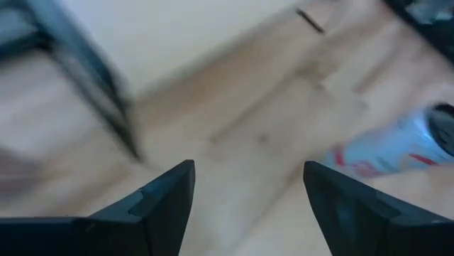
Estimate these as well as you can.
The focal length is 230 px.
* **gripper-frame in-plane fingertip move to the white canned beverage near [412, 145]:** right 16.2 centimetres / down 3.1 centimetres
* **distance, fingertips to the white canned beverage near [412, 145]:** 19.3 centimetres
